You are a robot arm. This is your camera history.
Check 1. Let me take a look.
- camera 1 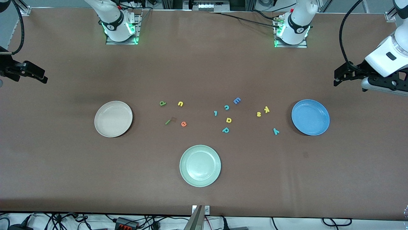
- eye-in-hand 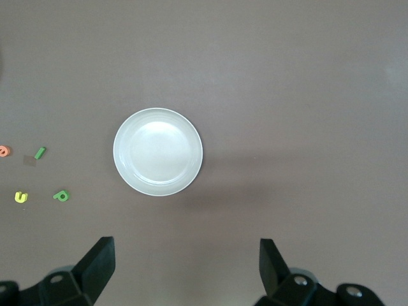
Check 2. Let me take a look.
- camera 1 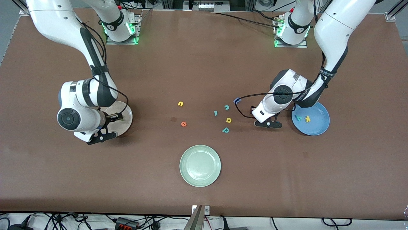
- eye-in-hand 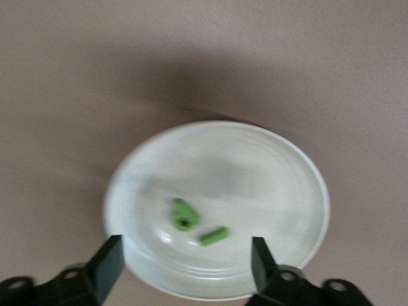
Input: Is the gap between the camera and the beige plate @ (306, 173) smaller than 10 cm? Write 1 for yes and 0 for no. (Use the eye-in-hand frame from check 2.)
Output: 0
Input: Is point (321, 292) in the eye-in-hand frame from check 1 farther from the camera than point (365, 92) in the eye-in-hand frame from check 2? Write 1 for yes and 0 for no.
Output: 0
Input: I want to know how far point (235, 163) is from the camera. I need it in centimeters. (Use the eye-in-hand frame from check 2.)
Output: 22.1 cm
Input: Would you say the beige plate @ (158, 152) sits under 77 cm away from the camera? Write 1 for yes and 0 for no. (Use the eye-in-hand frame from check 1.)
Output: 1
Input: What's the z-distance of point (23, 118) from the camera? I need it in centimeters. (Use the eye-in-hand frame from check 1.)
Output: 56.0 cm
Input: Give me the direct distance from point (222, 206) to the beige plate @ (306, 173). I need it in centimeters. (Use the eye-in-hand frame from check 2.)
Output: 8.3 cm
